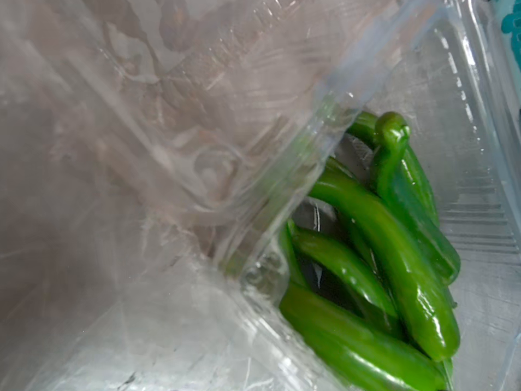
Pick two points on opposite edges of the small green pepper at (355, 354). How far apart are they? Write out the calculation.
Actual span: about 2.0 cm
Opposite edges: (342, 378), (371, 328)
Span in pixels = sqrt((371 - 342)^2 + (378 - 328)^2) = 58 px
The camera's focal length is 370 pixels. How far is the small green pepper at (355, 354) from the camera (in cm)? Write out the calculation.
Depth = focal length * actual span / span in pixels = 370 * 2.0 / 58 = 12.8 cm
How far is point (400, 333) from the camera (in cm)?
15.1
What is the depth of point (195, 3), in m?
0.132
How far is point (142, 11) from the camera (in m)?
0.121
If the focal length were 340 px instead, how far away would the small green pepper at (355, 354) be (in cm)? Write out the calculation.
Depth = focal length * actual span / span in pixels = 340 * 2.0 / 58 = 11.7 cm
